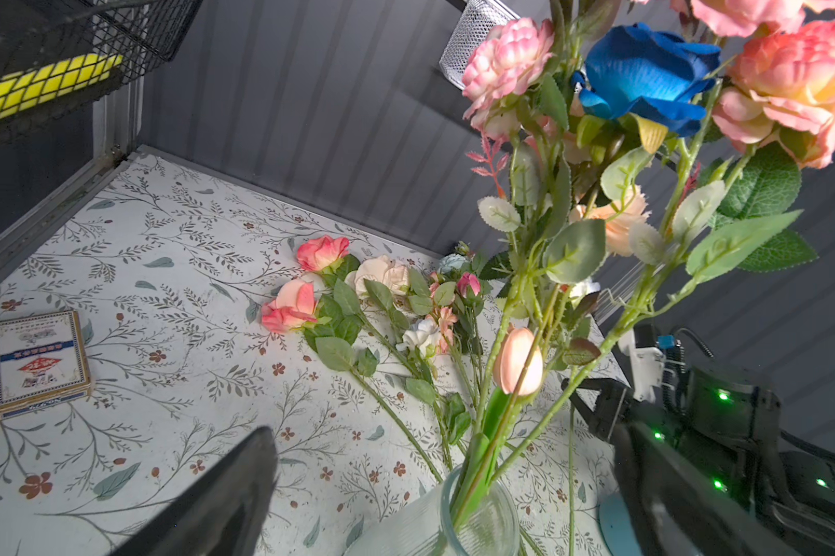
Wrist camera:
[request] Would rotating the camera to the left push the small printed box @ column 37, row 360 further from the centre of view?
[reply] no
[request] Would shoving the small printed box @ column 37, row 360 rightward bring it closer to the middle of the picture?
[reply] yes
